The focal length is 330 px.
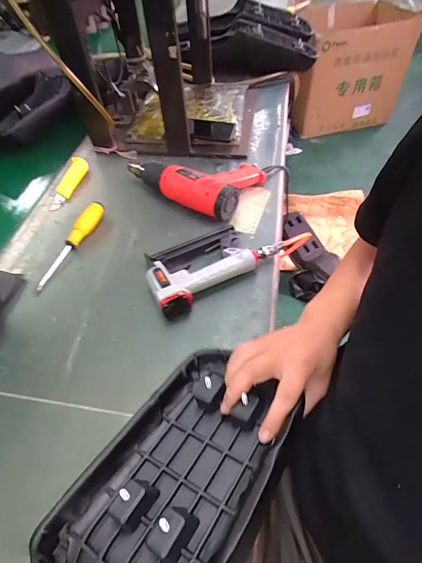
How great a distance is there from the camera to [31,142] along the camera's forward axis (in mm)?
899

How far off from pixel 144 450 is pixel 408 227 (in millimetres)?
354

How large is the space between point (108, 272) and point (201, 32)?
60.7 cm

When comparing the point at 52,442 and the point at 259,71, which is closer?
the point at 52,442

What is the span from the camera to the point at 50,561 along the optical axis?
30.4cm

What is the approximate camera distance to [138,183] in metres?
0.75

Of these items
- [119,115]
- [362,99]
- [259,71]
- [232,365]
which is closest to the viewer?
[232,365]

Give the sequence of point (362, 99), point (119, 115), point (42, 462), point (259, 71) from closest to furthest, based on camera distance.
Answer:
1. point (42, 462)
2. point (119, 115)
3. point (259, 71)
4. point (362, 99)

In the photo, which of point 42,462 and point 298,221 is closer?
point 42,462

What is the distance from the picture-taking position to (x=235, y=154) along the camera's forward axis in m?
0.81

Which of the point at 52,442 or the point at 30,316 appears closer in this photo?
the point at 52,442

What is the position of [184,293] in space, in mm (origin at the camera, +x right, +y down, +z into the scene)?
(-41, 19, 521)

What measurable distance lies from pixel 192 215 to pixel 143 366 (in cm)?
33.9

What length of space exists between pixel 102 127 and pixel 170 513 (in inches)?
33.52

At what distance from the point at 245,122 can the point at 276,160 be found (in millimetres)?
145

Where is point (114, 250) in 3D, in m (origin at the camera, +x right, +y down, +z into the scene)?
(-0.186, -0.059, 0.639)

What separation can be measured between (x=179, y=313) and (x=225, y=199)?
239mm

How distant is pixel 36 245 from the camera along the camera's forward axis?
667 mm

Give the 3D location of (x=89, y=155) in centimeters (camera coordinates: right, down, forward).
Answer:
(-30.2, -31.3, 82.4)

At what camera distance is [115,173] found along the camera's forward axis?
2.644ft

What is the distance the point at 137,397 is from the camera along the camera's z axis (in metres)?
0.47

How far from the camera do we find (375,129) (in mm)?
2075

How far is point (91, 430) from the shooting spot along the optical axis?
44.6 cm
